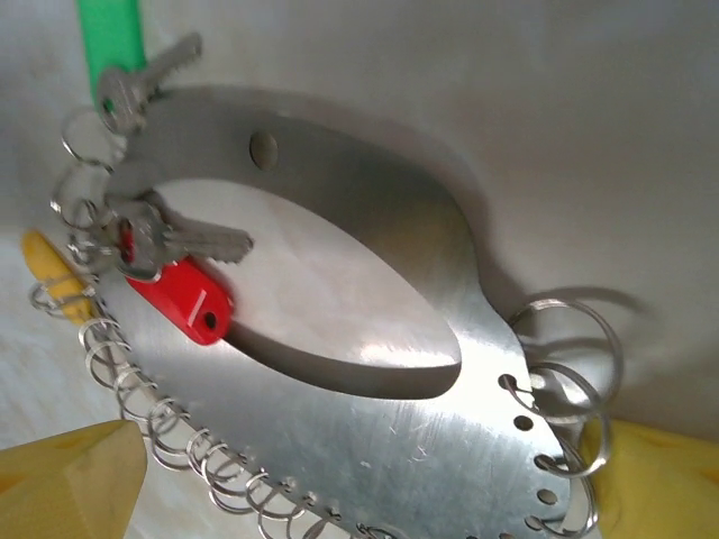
Operator: Can you tell how far the point at column 263, row 510 is from the camera?
(1) 16.3 centimeters
(2) 8.7 centimeters
Robot: (1) 16.3 centimeters
Operator: Is the point at column 142, row 54 more distant from the camera than 22 centimeters?
(1) Yes
(2) No
Robot: (2) No
Operator: i need the depth for the point at column 360, row 118
(1) 14.2 centimeters
(2) 9.5 centimeters
Robot: (2) 9.5 centimeters
Operator: What's the depth to the point at column 520, row 421?
(1) 4.6 centimeters
(2) 9.8 centimeters
(3) 21.0 centimeters
Robot: (2) 9.8 centimeters
Operator: What's the depth to the point at column 296, row 125?
(1) 16.5 centimeters
(2) 10.3 centimeters
Robot: (2) 10.3 centimeters
Operator: Could you estimate how far the point at column 452, row 502 is from the camera?
(1) 11.4 centimeters
(2) 5.7 centimeters
Robot: (1) 11.4 centimeters
Operator: How far is the point at column 296, row 125 from the point at column 452, row 502?
(1) 7.1 centimeters
(2) 10.2 centimeters
Robot: (2) 10.2 centimeters
